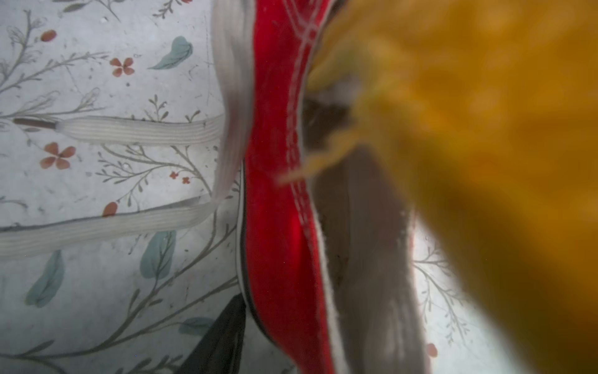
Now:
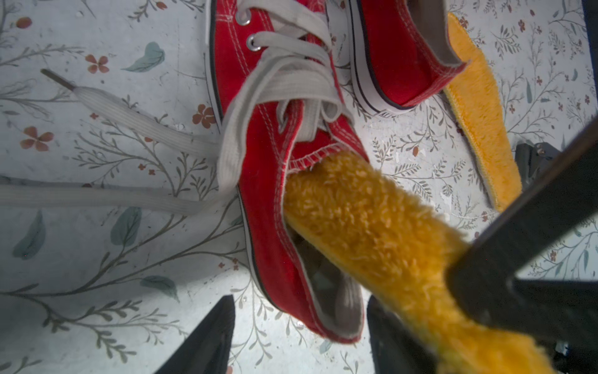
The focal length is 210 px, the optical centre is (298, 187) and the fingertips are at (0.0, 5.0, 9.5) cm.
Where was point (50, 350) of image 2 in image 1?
out of view
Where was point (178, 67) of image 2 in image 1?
[208, 58]
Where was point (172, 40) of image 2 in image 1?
[199, 31]
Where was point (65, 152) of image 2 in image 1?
[88, 167]
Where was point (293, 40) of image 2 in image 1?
out of view
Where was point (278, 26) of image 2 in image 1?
out of view
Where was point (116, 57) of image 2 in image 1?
[141, 57]
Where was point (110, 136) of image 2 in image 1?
[136, 144]
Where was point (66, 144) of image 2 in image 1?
[89, 158]
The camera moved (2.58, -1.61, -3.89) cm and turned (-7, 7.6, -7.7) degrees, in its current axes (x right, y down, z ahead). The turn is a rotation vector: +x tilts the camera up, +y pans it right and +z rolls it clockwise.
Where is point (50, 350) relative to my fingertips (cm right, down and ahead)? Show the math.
Same point in image 1: out of view, so can't triangulate
Estimated depth ≈ 11.9 cm
Right of the camera ≈ -14.1 cm
Down from the camera ≈ 8.7 cm
From the fingertips = (right, down, depth) - fingertips = (-14.1, 8.7, 11.9) - (0.0, 5.0, 9.5) = (-14.1, 3.7, 2.4) cm
Is that point where the fingertips would close? no
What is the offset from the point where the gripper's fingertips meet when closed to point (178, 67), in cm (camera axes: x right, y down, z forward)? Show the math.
Same point in image 1: (208, 58)
Lens distortion: small
With the camera's turn undone = (208, 58) rotated by (7, -7.6, 7.7) degrees = (186, -7)
Parallax in y = -7 - 67 = -74 px
Pixels from centre = -7 - 187 = -194 px
Depth = (focal length · move down - pixels from centre · move ahead) / parallax = (210 · (-1.61) - (-194) · (-3.89)) / (-74) = (-338.1 - 754.66) / (-74) = -1092.76 / (-74) = 14.8 cm
Right of the camera ≈ -8.5 cm
Down from the camera ≈ -7.9 cm
From the fingertips = (right, down, depth) - fingertips = (-8.5, -7.9, 14.8) - (0.0, 5.0, 9.5) = (-8.5, -12.9, 5.3) cm
Is that point where the fingertips would close? no
